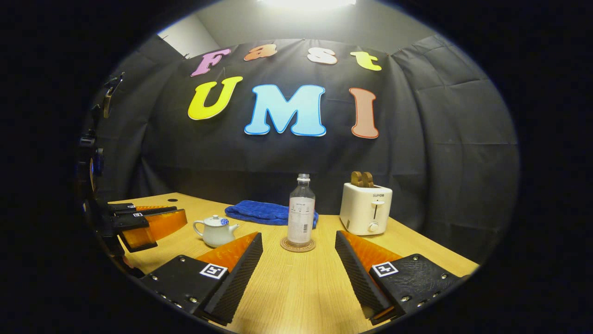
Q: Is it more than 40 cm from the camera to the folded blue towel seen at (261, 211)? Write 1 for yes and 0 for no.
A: 1
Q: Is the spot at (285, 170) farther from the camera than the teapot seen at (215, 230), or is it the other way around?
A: The spot at (285, 170).
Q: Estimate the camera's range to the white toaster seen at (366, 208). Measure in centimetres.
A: 35.4 cm.
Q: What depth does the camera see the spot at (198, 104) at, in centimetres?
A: 58.4 cm.
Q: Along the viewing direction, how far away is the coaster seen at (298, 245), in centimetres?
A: 31.2 cm.
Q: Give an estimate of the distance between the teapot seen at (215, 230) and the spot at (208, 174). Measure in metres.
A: 0.449 m.
